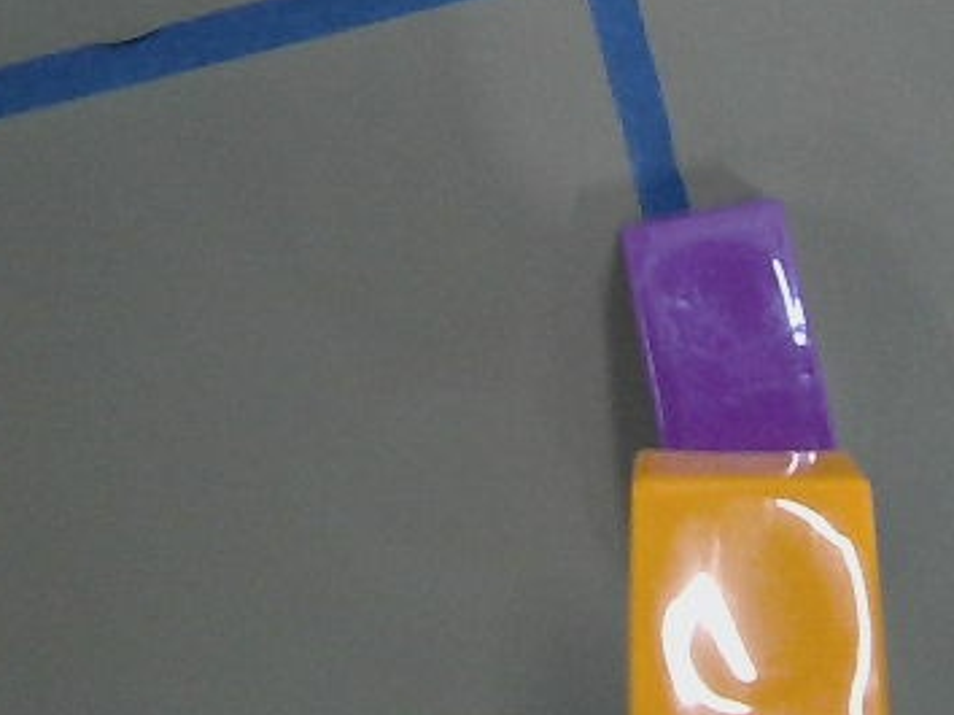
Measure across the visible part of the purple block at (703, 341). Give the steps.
Physical size: about 3.1 cm
Edges: (644, 354), (808, 320)
Size in pixels = sqrt((808 - 644)^2 + (354 - 320)^2) = 167 px
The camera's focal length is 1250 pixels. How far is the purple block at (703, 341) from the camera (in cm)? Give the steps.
Depth = focal length * physical size / size in pixels = 1250 * 3.1 / 167 = 23.2 cm
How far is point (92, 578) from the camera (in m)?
0.256
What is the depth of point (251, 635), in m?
0.257
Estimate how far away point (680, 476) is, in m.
0.167
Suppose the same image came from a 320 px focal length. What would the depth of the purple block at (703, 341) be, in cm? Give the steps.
Depth = focal length * physical size / size in pixels = 320 * 3.1 / 167 = 5.9 cm
